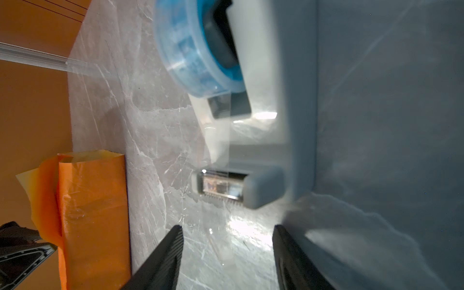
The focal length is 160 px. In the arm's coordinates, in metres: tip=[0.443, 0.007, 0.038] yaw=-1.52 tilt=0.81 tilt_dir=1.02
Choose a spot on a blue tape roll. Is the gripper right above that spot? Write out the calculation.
Blue tape roll: at (192, 65)
Spot straight below the gripper: (248, 216)
Error right in the image ≈ 0.015 m (measured parallel to the ground, though from here the point appears left of the landing spot)
Error up in the image ≈ 0.075 m
Image right, in the arm's axes = (cos(yaw), sin(yaw)) = (cos(-1.52), sin(-1.52)) = (0.051, -0.999)
Image up, in the arm's axes = (-sin(yaw), cos(yaw)) = (0.999, 0.051)
Move = error right × image right + error up × image up = 0.015 × (0.051, -0.999) + 0.075 × (0.999, 0.051) = (0.076, -0.011) m
Target = tip + move = (0.443, 0.007) + (0.076, -0.011) = (0.519, -0.004) m
Distance to move = √(0.076² + (-0.011)²) = 0.077 m
Lined up (within 0.02 m)? 0.077 ≥ 0.02, so no
